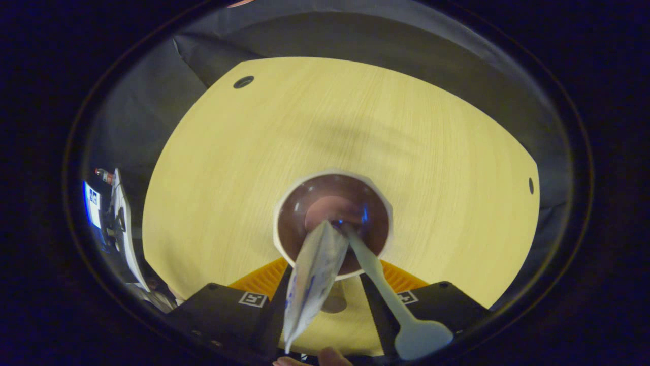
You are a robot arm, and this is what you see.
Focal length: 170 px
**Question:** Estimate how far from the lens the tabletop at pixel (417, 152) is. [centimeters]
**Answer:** 20.6 centimeters

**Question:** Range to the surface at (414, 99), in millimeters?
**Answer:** 230 millimeters

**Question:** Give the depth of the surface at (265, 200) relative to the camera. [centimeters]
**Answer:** 19.9 centimeters

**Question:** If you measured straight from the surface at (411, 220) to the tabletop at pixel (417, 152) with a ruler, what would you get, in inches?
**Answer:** 4.3 inches

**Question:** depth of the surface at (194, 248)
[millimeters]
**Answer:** 184 millimeters

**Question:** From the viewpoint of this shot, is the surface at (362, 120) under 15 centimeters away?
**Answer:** no

